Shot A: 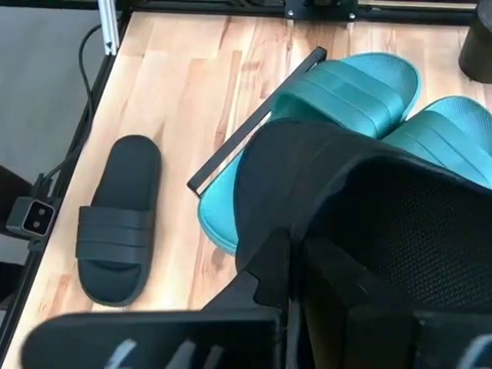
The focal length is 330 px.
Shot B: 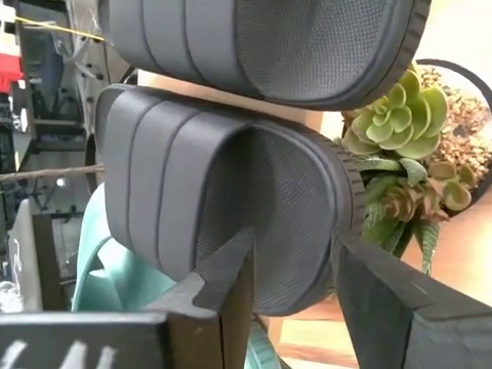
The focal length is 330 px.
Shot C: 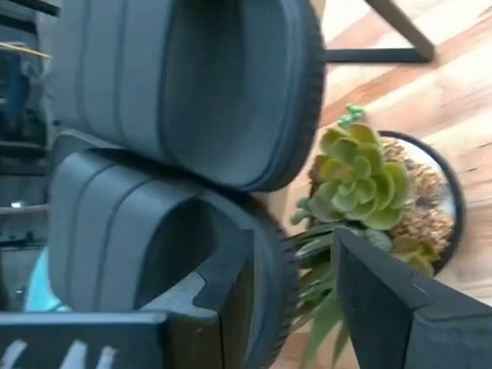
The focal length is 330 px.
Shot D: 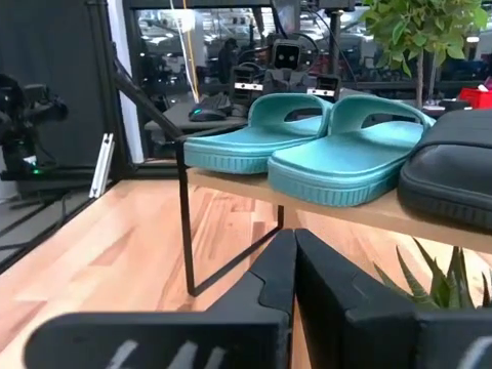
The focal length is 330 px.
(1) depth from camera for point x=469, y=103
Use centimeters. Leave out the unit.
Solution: 232.1
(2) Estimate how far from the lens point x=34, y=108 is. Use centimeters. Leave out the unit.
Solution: 72.9
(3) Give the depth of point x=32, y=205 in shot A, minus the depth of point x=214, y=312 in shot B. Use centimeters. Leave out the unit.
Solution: 40.7
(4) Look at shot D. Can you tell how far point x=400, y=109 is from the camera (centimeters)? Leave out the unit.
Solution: 31.5
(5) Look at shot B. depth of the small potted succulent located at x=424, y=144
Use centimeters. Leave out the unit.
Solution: 18.4
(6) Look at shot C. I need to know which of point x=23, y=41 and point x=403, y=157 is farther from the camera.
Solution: point x=23, y=41
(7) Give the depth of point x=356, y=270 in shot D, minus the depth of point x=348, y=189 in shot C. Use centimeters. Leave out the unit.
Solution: -12.6
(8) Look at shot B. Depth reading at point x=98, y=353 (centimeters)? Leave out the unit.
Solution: 3.7
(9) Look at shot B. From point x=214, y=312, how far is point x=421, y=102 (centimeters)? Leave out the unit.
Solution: 17.6
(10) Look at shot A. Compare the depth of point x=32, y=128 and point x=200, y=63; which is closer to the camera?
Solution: point x=200, y=63
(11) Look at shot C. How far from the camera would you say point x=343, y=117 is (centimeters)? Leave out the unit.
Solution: 28.0
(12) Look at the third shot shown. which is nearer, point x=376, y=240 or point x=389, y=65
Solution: point x=376, y=240
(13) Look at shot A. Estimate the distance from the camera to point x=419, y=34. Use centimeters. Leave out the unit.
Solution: 57.0
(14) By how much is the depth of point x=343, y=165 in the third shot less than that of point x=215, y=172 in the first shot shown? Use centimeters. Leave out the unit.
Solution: 10.3
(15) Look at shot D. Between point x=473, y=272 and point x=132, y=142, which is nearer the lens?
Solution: point x=473, y=272
